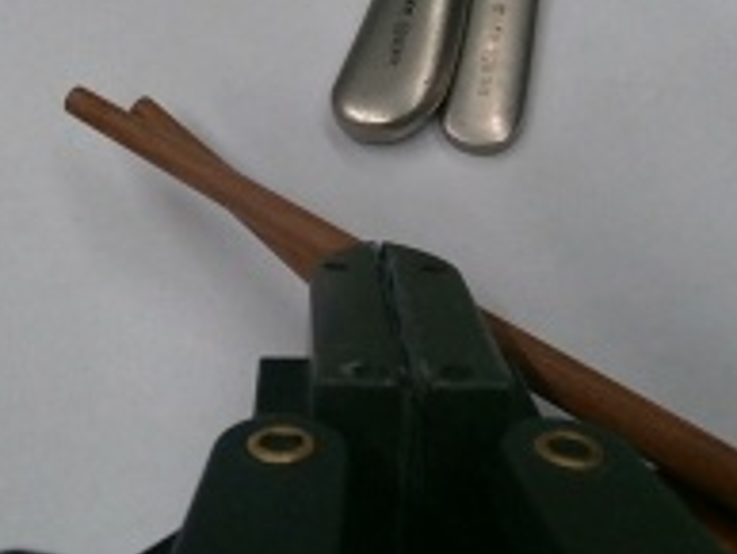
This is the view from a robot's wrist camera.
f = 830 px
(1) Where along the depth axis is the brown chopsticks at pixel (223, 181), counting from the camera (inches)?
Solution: About 5.0 in.
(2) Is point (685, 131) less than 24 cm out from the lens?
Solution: yep
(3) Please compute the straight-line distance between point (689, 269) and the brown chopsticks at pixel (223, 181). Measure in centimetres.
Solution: They're about 6.9 cm apart.
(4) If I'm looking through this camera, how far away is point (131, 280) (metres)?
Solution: Its depth is about 0.125 m.
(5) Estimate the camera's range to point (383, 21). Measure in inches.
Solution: Roughly 5.5 in from the viewpoint.
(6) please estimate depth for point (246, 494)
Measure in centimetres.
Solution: Maybe 6.2 cm.
